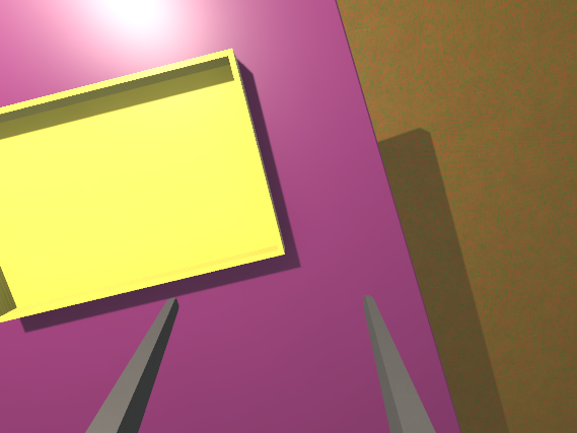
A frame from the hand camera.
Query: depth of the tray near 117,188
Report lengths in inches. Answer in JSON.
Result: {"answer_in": 12.1}
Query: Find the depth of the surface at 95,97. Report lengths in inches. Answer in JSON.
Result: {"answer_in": 11.4}
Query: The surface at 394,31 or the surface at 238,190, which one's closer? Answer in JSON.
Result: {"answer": "surface at 238,190"}
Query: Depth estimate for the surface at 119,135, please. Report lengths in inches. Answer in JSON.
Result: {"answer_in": 11.7}
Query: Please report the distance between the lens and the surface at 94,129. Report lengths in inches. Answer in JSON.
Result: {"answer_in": 11.7}
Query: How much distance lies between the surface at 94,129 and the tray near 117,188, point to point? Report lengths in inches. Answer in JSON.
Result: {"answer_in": 2.3}
